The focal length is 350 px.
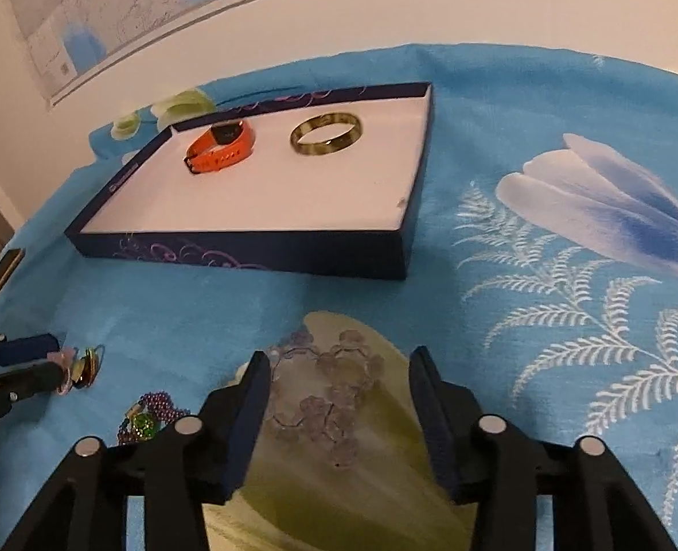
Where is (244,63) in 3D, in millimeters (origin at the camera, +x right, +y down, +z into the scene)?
(-118, -262, 368)

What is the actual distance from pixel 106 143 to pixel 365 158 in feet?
1.707

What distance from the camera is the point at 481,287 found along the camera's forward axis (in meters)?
0.152

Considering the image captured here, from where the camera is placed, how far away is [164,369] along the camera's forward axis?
0.163 metres

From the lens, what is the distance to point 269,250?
175 millimetres

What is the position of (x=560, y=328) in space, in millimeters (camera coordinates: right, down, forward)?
(93, 23, 126)

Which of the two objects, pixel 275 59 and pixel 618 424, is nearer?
pixel 618 424

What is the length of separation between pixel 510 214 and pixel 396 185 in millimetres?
75

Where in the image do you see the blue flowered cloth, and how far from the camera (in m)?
[565, 276], 0.141 m

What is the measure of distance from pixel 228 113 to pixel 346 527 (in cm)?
36.0

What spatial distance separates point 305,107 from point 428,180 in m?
0.157

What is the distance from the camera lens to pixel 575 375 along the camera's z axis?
0.111 meters

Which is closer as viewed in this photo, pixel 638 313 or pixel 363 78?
pixel 638 313

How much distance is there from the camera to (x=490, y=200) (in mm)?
187

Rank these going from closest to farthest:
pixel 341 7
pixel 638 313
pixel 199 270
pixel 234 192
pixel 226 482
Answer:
pixel 226 482 → pixel 638 313 → pixel 199 270 → pixel 234 192 → pixel 341 7

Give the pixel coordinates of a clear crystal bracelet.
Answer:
(325, 391)

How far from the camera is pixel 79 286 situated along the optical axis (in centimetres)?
23.7

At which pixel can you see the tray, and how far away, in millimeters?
[244, 242], 176 millimeters

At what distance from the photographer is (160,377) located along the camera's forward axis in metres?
0.159

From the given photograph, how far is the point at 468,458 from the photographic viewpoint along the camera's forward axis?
0.222 feet
